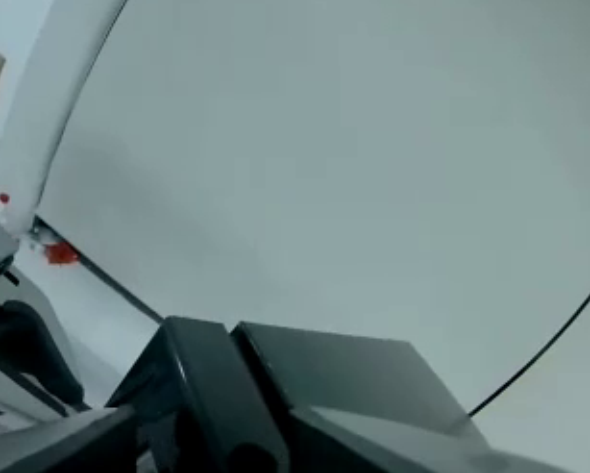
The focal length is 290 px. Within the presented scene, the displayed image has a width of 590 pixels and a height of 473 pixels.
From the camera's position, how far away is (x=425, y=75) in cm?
71.5

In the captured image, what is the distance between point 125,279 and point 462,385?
3.951 ft

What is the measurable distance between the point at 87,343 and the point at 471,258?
118.4 cm

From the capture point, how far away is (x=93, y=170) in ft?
2.53

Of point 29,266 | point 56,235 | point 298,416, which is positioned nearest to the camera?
point 298,416

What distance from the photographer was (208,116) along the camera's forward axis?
0.74 m

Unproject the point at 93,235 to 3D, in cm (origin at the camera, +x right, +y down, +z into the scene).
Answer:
(-66.7, -1.7, 81.8)

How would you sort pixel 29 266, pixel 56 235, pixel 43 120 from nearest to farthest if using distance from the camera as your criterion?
1. pixel 43 120
2. pixel 29 266
3. pixel 56 235

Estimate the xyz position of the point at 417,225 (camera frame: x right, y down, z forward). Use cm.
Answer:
(32.9, -3.1, 79.5)

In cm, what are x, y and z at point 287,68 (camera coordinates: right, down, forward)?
(-0.3, -43.1, 71.7)

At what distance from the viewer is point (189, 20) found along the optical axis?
0.68 metres

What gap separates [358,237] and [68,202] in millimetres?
936

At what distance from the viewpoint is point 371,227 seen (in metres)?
0.80

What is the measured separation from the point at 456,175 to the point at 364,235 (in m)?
0.29

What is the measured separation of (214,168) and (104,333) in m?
0.66

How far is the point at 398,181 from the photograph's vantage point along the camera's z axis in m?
0.77

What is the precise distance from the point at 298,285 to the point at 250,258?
6.22 inches

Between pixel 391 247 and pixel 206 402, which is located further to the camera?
pixel 391 247

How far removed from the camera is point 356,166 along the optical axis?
2.516 ft

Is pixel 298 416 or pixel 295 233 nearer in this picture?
pixel 298 416

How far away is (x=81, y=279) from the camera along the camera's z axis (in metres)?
0.88

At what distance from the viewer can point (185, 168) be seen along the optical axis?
774mm

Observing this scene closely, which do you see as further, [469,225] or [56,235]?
[56,235]
